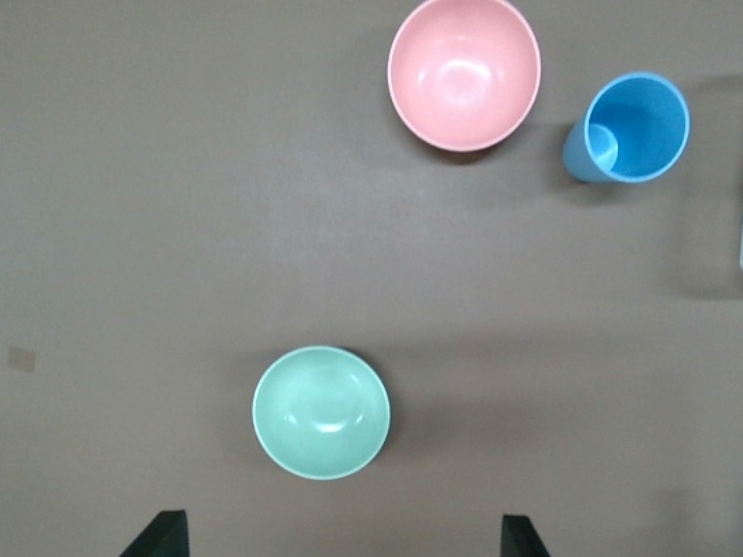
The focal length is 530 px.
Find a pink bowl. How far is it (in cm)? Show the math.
Position in the image: (465, 55)
Edge pixels: (388, 75), (540, 75)
Span in the image = 540 - 388 = 152 px
Real span ≈ 13.6 cm
Distance from the camera = focal length * real span / span in the image = 530 * 13.6 / 152 = 47.4 cm
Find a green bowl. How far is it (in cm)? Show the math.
Position in the image: (321, 406)
Edge pixels: (272, 364), (370, 461)
Span in the image = sqrt((370 - 272)^2 + (461 - 364)^2) = 138 px
Real span ≈ 13.6 cm
Distance from the camera = focal length * real span / span in the image = 530 * 13.6 / 138 = 52.2 cm
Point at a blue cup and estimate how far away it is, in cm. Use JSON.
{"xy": [630, 136], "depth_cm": 49.6}
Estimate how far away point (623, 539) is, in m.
0.582
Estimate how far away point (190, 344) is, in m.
0.566
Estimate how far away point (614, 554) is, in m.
0.585
